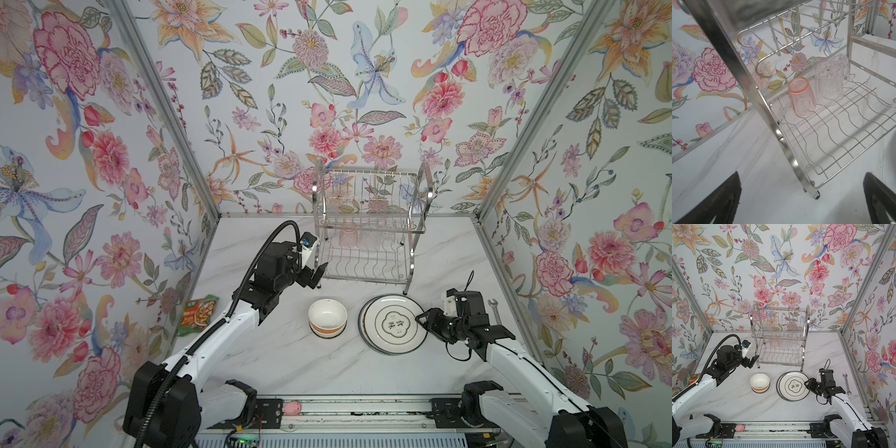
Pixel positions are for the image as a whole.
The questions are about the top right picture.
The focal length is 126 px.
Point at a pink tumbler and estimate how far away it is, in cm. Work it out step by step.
Location: (801, 97)
Edge pixels: (790, 101), (813, 92)
Size in pixels = sqrt((813 - 790)**2 + (101 - 92)**2) = 25 px
Actual size ~ 6.2 cm
Distance = focal length * actual size / size in pixels = 126 * 6.2 / 25 = 31.2 cm
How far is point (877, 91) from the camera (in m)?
0.423
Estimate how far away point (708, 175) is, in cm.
36.1
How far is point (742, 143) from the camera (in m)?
0.405
